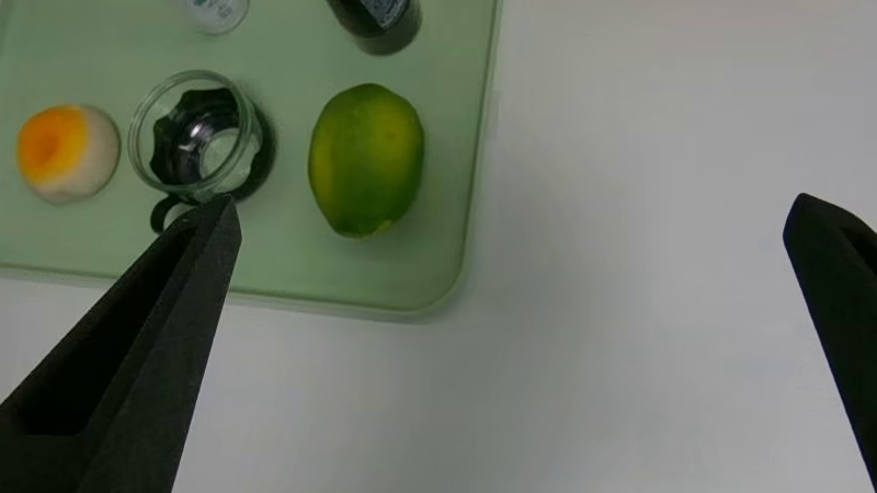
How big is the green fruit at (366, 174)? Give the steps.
Physical size ≈ 7.9 cm
Edges: (366, 84), (366, 236)
Apparent size = 236 − 84 = 152 px
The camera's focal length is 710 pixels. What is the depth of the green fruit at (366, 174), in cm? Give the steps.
Distance from the camera = focal length × physical size / apparent size = 710 × 7.9 / 152 = 36.9 cm
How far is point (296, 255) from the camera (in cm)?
42.5
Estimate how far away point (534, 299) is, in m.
0.39
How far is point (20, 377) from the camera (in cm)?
45.2
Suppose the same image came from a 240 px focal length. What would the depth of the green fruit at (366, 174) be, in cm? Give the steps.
Distance from the camera = focal length × physical size / apparent size = 240 × 7.9 / 152 = 12.5 cm
